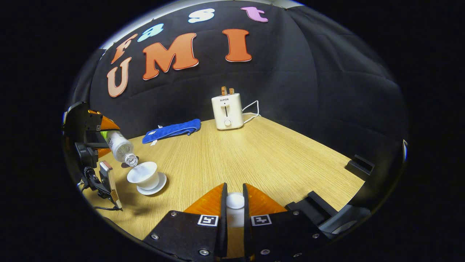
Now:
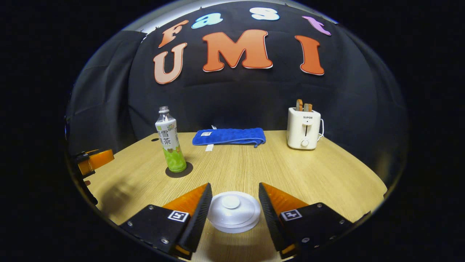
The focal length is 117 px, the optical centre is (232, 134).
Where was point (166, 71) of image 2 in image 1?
[116, 85]
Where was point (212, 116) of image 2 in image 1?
[157, 117]
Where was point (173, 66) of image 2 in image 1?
[121, 80]
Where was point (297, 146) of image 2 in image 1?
[223, 127]
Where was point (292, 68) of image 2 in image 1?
[217, 60]
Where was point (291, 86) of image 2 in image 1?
[219, 77]
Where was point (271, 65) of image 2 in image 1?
[197, 63]
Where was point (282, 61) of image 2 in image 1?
[208, 57]
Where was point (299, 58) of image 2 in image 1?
[225, 50]
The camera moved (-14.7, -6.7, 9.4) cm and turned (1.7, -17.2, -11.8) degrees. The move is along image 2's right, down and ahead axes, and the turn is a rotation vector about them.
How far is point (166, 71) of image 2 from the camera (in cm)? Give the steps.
Same point in image 1: (116, 85)
Lens distortion: too large to triangulate
Depth by eye ≈ 58.9 cm
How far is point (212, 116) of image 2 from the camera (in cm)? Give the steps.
Same point in image 1: (157, 117)
Lens distortion: too large to triangulate
Depth by eye ≈ 69.2 cm
